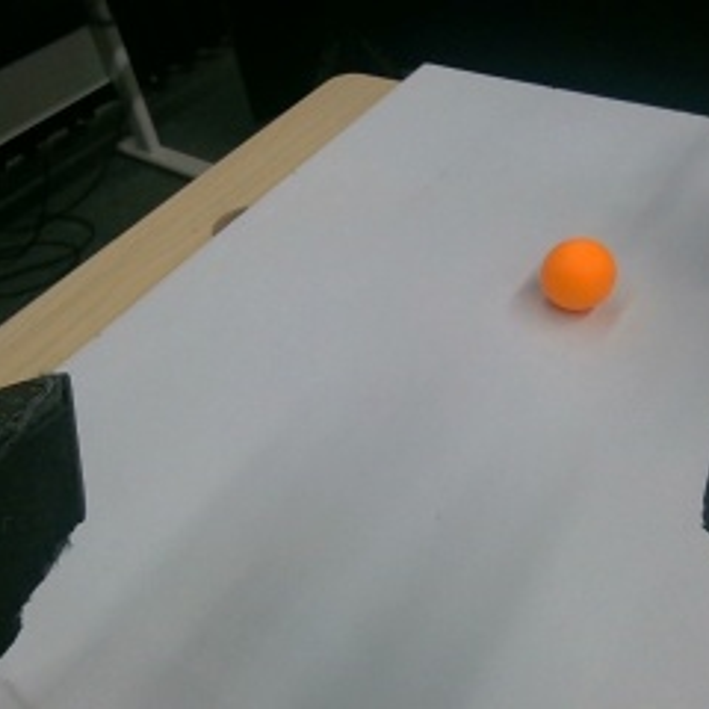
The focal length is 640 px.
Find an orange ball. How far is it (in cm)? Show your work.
Position in the image: (577, 267)
Opposite edges: (552, 301), (604, 249)
Size in pixels = sqrt((604 - 552)**2 + (301 - 249)**2) = 74 px
Real size ~ 3.9 cm
Depth = focal length * real size / size in pixels = 640 * 3.9 / 74 = 33.7 cm
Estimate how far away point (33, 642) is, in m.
0.28
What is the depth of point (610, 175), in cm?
44.9
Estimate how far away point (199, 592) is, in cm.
28.8
